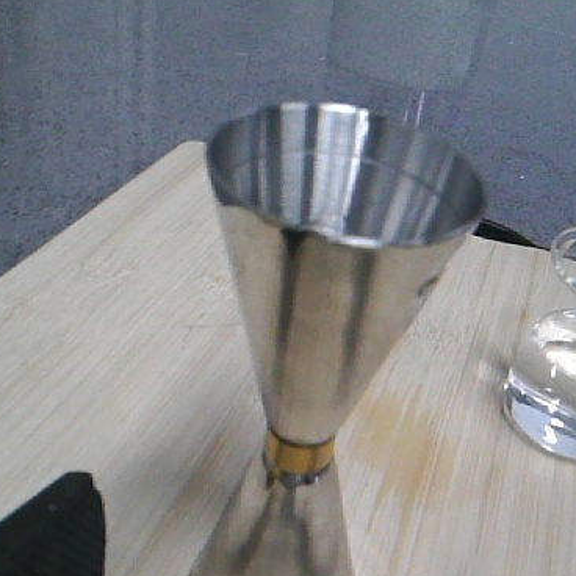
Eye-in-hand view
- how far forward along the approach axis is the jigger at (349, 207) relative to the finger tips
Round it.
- 2 in ahead.
